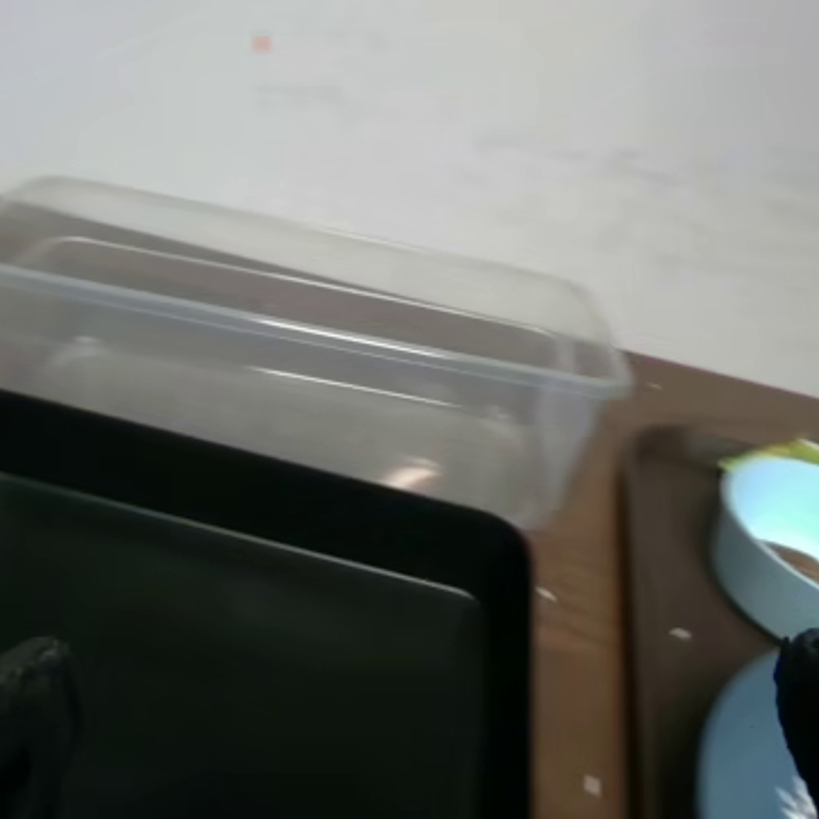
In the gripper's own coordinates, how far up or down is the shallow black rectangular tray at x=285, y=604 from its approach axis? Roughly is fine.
Down by 14 centimetres

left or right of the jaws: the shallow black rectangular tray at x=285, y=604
Left

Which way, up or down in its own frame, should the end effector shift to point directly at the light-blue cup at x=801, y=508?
Down

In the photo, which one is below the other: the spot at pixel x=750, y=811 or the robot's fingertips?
The spot at pixel x=750, y=811

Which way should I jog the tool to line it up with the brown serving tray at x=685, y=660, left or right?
Right

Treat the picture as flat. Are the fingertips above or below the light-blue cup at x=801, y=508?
Below

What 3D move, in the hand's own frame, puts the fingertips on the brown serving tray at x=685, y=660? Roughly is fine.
Right by 12 centimetres; down by 18 centimetres; forward by 18 centimetres

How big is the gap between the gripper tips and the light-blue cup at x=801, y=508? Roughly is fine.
38 centimetres

